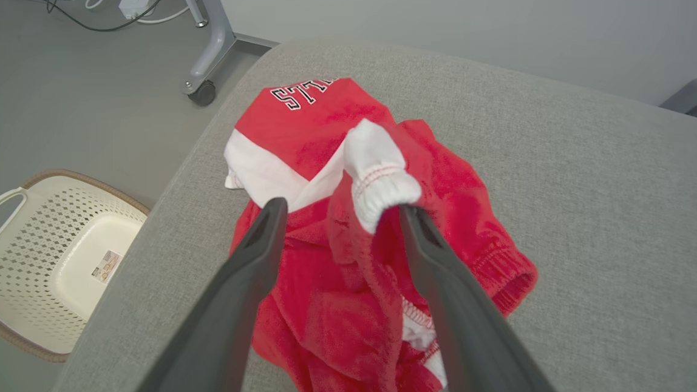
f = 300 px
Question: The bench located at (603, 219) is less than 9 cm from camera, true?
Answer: No.

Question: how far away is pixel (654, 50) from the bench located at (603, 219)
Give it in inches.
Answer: Roughly 17.3 in.

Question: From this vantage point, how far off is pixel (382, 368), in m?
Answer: Roughly 0.136 m.

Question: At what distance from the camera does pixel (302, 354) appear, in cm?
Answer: Roughly 16.1 cm.

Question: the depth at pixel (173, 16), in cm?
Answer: Roughly 93.7 cm.

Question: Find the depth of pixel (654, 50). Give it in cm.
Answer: Roughly 42.4 cm.

